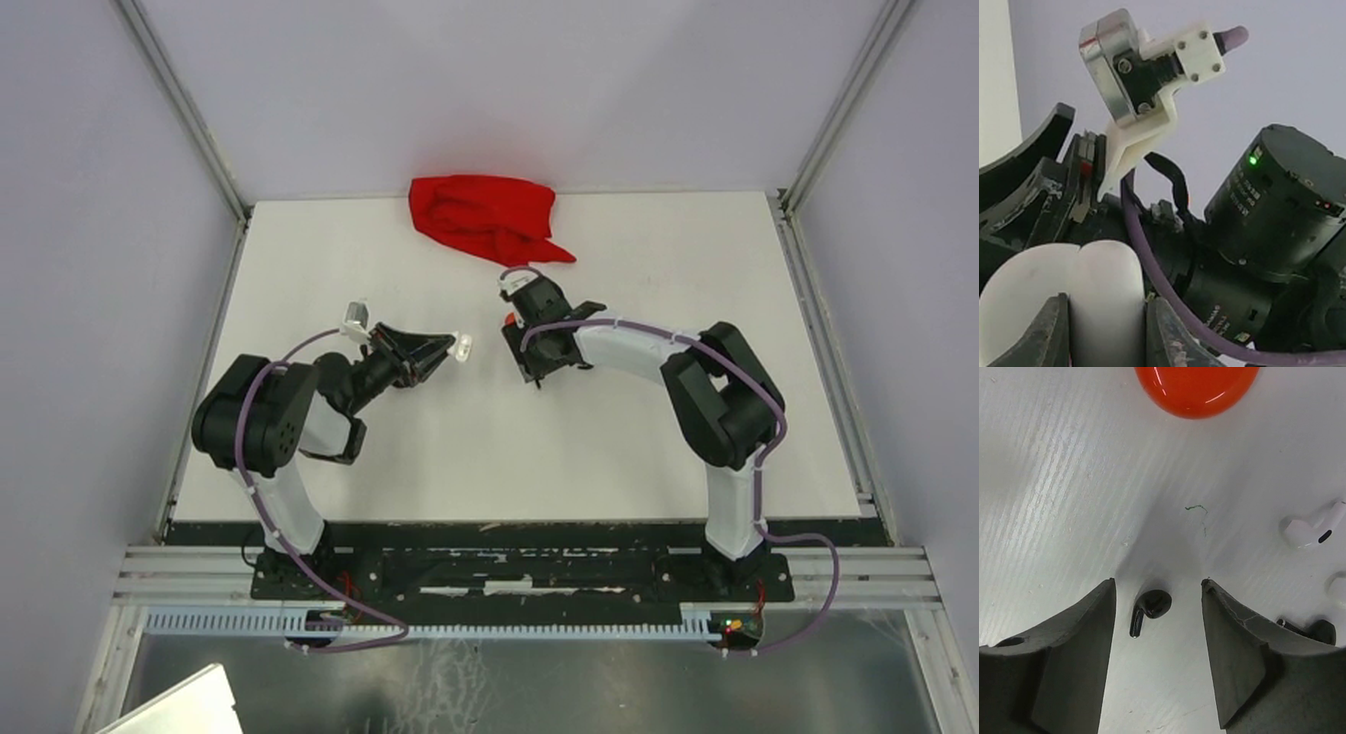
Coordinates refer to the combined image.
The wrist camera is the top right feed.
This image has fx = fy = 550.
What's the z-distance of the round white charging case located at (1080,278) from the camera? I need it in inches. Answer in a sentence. The z-distance from the camera to the round white charging case located at (1080,278) is 5.5 in.
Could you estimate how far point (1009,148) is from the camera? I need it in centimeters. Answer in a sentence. Measured from the camera, point (1009,148) is 68.1 cm away.
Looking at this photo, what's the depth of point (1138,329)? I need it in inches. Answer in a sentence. The z-distance from the camera to point (1138,329) is 5.4 in.
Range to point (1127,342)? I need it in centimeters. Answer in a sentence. The camera sees point (1127,342) at a depth of 13.4 cm.
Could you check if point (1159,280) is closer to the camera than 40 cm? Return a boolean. True
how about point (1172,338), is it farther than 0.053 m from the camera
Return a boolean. True
